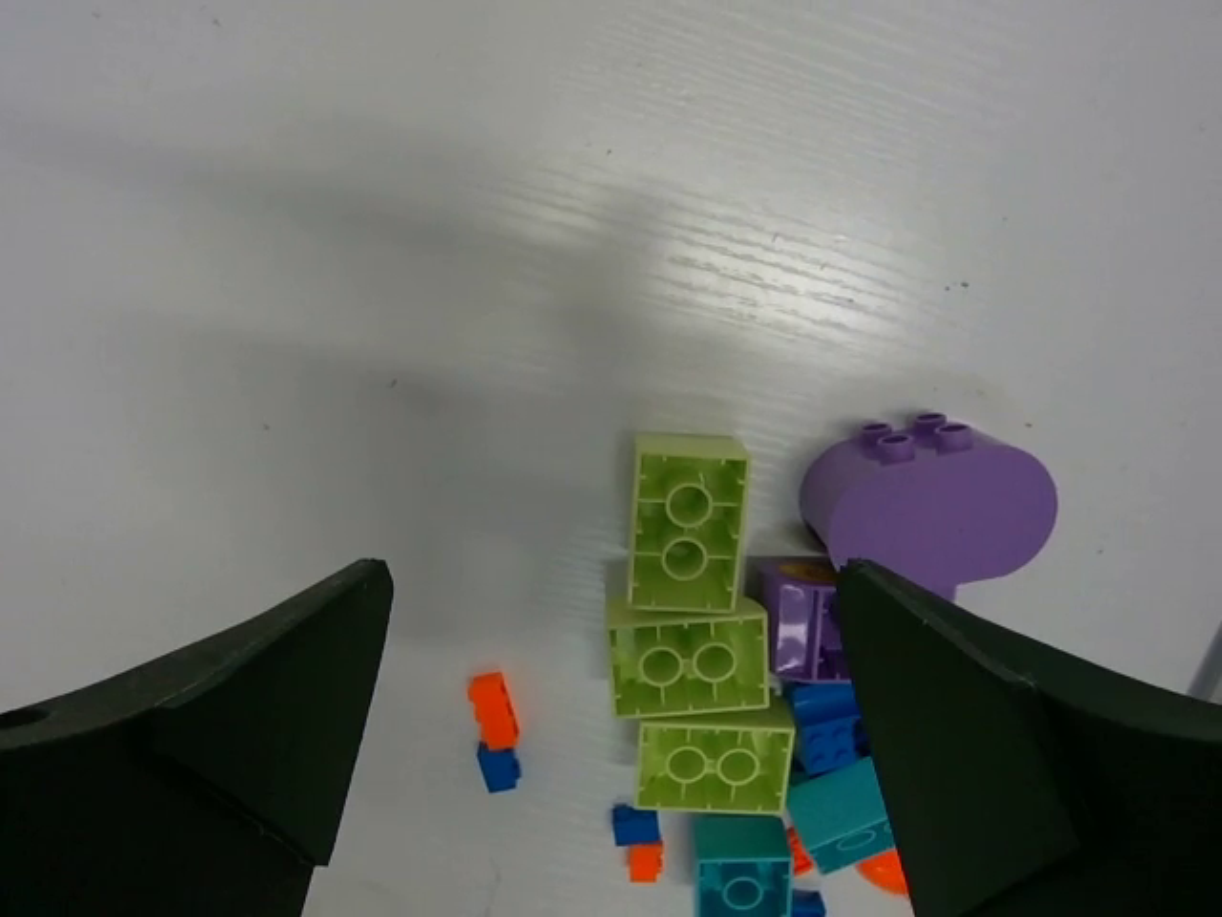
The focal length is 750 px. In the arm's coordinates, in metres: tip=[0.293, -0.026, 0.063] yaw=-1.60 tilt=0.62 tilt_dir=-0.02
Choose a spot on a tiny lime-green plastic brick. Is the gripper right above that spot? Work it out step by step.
Tiny lime-green plastic brick: pixel (690, 482)
Spot straight below the gripper: (613, 475)
Offset right in the image ≈ 0.021 m
Offset up in the image ≈ 0.004 m
Image right, in the arm's axes = (cos(yaw), sin(yaw)) = (cos(-1.60), sin(-1.60)) = (-0.029, -1.000)
Image up, in the arm's axes = (-sin(yaw), cos(yaw)) = (1.000, -0.029)
Move = offset right * image right + offset up * image up = 0.021 * (-0.029, -1.000) + 0.004 * (1.000, -0.029) = (0.003, -0.021) m
Target = tip + move = (0.293, -0.026) + (0.003, -0.021) = (0.296, -0.047) m
Length of the move = sqrt(0.003^2 + (-0.021)^2) = 0.021 m
Lined up (within 0.02 m)? 0.021 >= 0.02, so no
